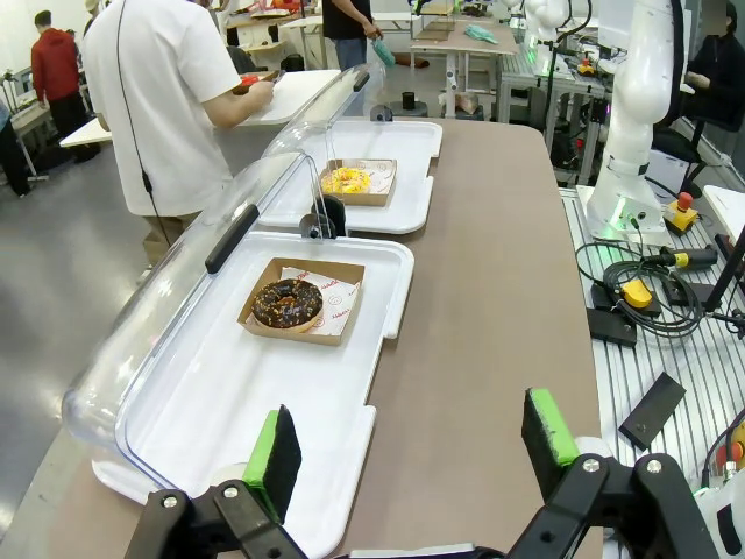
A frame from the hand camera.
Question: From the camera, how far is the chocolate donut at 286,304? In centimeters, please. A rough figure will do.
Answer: 54

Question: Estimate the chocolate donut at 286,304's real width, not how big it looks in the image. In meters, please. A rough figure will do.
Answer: 0.09

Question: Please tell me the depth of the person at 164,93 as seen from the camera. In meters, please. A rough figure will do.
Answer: 0.80

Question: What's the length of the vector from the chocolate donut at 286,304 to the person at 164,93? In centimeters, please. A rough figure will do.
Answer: 63

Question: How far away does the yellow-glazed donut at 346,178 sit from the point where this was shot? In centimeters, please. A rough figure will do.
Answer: 77

